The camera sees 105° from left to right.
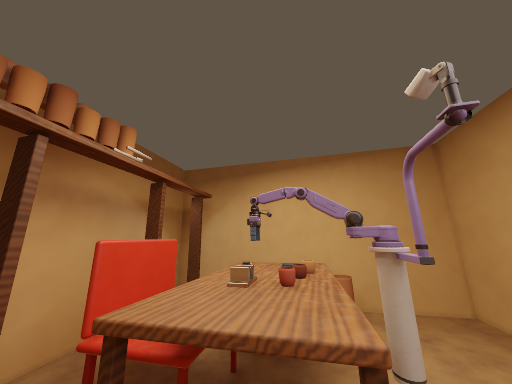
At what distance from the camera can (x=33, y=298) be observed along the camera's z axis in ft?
5.450

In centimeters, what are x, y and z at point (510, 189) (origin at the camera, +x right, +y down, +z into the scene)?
(254.5, -2.5, 196.1)

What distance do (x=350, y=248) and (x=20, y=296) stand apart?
361.3 centimetres

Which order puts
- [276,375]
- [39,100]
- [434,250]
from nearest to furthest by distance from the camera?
[39,100]
[276,375]
[434,250]

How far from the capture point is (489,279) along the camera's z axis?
2.259 meters

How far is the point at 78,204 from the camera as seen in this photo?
204.5 cm

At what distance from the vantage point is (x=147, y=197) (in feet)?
9.723

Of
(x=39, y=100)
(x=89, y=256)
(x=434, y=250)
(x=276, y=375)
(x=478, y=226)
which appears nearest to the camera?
(x=39, y=100)

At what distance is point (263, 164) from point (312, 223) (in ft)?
4.433

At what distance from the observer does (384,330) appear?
7.233 feet

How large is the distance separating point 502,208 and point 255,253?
9.830 feet

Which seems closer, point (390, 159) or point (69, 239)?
point (69, 239)

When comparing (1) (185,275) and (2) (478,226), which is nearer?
(2) (478,226)

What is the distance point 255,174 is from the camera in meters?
3.605

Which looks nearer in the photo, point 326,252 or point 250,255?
point 326,252

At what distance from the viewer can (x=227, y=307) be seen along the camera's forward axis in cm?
74.6

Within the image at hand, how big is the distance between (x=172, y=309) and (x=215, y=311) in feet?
0.557

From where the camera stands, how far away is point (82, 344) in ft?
3.526

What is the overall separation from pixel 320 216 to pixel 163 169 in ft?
9.011

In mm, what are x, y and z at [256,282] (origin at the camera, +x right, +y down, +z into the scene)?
(3, 535, 1159)

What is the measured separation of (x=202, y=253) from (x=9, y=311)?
221.5cm

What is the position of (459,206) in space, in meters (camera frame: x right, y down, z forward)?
(2.714, 0.193, 2.615)

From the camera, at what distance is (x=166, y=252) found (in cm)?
178.6
